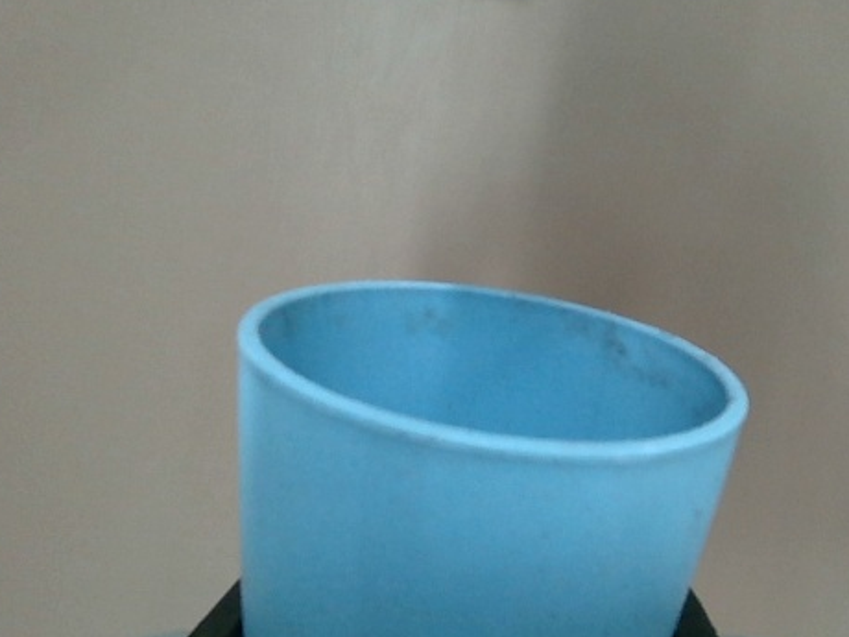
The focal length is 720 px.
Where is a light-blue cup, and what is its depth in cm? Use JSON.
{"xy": [486, 469], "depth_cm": 8.5}
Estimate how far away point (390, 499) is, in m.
0.088
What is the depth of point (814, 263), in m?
0.568
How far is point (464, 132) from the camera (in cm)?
54.8
